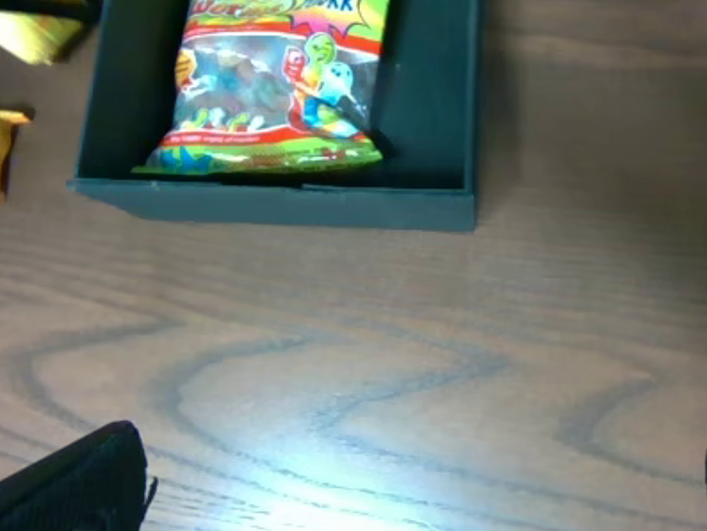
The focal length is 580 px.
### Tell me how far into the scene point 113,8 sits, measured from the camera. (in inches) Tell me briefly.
The depth is 13 inches.

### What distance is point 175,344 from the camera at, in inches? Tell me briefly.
It's about 14 inches away.

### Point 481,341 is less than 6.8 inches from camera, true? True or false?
False

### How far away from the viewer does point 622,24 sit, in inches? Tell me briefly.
I'd estimate 13 inches.

